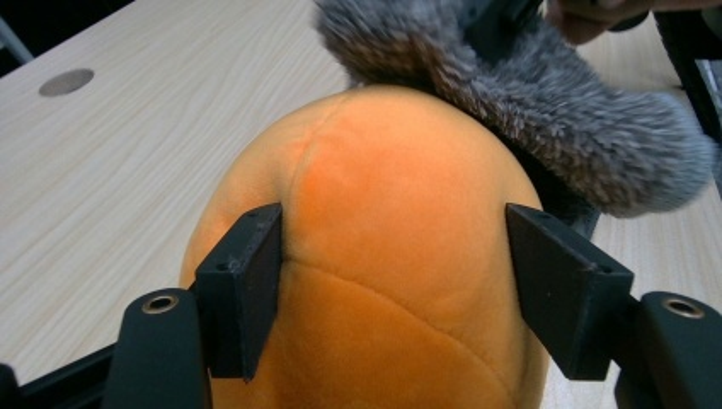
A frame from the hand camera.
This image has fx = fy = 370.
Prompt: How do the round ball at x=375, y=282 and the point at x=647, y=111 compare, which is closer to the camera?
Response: the round ball at x=375, y=282

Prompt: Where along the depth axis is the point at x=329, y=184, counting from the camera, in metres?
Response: about 0.087m

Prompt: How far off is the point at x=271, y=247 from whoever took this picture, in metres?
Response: about 0.081m

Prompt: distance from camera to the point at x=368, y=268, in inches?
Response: about 3.3in

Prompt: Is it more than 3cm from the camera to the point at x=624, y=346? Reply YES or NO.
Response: YES

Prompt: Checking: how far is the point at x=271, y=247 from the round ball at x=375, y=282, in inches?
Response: about 1.0in

